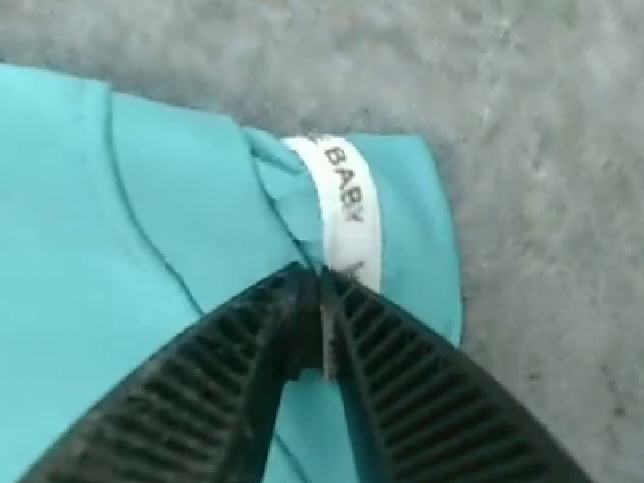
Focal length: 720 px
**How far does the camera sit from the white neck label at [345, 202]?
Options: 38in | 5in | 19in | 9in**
5in

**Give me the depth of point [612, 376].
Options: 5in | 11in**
5in

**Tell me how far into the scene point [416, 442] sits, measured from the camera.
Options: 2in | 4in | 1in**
4in

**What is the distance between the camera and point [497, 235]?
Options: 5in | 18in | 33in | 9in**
5in

